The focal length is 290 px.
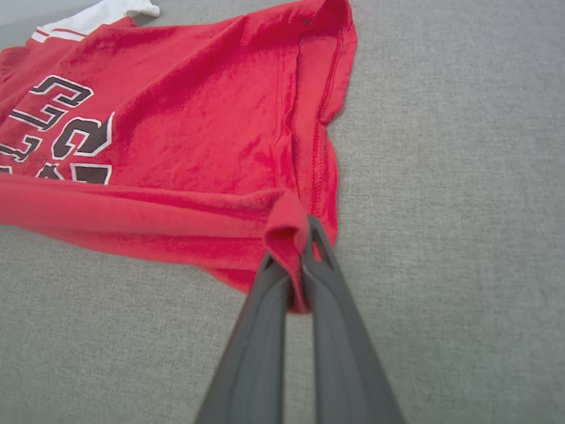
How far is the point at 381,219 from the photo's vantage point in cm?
16.8

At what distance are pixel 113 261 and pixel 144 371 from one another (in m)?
0.073

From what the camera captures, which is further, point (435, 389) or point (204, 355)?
point (204, 355)

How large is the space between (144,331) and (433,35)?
0.990ft

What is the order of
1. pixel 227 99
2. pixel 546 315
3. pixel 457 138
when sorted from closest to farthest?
1. pixel 546 315
2. pixel 457 138
3. pixel 227 99

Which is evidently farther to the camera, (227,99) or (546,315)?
(227,99)

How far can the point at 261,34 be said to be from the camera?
22.9 centimetres

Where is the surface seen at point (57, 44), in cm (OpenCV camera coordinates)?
(-24.5, -18.3, 31.2)

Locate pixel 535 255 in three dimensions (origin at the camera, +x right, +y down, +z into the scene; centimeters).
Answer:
(13.5, 2.3, 14.4)

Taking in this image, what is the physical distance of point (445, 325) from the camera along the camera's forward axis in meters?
0.142

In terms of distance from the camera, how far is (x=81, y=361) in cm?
17.7

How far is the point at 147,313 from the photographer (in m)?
0.179

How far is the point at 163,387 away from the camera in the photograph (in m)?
0.162

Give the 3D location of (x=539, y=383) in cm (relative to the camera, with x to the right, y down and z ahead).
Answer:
(12.0, 8.0, 12.5)

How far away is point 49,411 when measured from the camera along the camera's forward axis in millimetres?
170

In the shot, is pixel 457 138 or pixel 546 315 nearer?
pixel 546 315

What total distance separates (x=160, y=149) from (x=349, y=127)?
137 millimetres

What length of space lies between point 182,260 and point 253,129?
3.98 inches

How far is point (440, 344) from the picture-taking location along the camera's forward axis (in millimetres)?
140

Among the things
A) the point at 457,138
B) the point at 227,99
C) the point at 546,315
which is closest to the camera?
the point at 546,315

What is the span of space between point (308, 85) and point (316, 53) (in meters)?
0.035

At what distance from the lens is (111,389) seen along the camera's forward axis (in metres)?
0.167

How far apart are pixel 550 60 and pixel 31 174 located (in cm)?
40.8
